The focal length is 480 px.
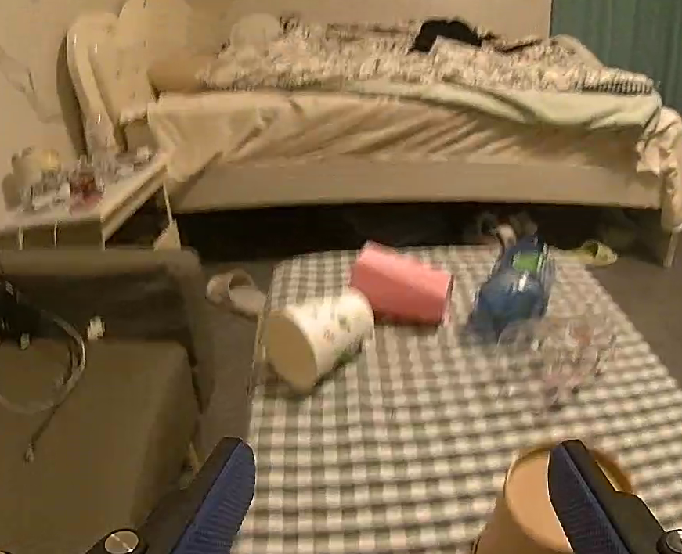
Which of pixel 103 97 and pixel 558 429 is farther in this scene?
pixel 103 97

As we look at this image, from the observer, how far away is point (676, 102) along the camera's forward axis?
2605 millimetres

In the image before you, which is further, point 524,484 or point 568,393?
point 568,393

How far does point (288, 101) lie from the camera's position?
4.646 ft

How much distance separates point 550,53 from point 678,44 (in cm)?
152.2

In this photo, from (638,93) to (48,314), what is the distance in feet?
5.836

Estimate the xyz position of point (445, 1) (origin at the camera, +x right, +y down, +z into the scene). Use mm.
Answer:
(556, -1640, 2461)

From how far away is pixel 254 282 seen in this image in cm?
157.6

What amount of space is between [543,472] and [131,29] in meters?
1.912

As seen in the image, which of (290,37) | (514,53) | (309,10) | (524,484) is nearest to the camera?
(524,484)

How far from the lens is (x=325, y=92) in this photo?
143.5cm

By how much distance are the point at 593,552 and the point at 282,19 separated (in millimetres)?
2325

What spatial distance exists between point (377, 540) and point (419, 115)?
1312 millimetres

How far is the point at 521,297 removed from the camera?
430mm

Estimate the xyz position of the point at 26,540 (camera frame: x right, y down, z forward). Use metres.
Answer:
(-0.427, 0.324, 0.461)

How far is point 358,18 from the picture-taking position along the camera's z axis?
8.001ft

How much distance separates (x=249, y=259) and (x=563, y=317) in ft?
4.448

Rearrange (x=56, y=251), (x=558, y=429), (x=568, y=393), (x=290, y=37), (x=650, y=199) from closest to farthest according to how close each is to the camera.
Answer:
(x=558, y=429) → (x=568, y=393) → (x=56, y=251) → (x=650, y=199) → (x=290, y=37)

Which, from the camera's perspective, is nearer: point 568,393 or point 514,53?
point 568,393

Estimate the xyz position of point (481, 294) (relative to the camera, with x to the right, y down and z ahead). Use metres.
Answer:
(0.135, 0.016, 0.452)

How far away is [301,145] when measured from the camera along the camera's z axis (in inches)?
57.00

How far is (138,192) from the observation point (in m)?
1.183

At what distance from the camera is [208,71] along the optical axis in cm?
153.2
